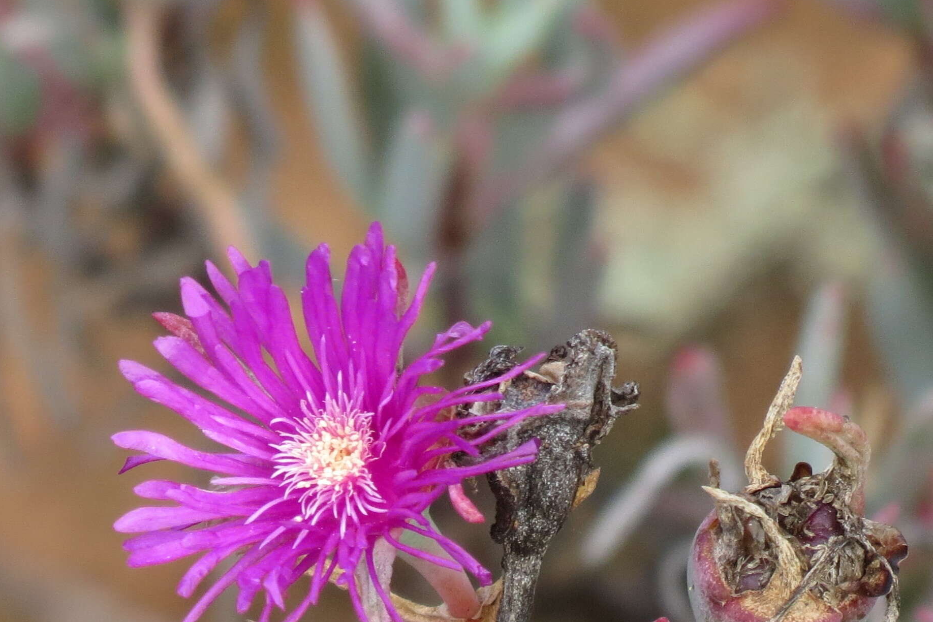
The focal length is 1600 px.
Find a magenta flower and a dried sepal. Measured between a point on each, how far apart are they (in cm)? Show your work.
Magenta flower: at (307, 432), depth ~ 14.8 cm
Dried sepal: at (772, 425), depth ~ 12.9 cm
Offset in the image plane ~ 3.9 cm
Depth offset = 14.8 - 12.9 = 1.9 cm
Distance = sqrt(offset in the image plane**2 + depth offset**2) = sqrt(3.9**2 + 1.9**2) = 4.3 cm
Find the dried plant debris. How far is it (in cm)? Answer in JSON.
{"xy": [807, 529], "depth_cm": 13.0}
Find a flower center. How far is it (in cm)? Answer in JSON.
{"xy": [330, 461], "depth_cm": 14.6}
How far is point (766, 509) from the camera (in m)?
0.13
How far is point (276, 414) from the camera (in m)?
0.15
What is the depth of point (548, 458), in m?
0.13
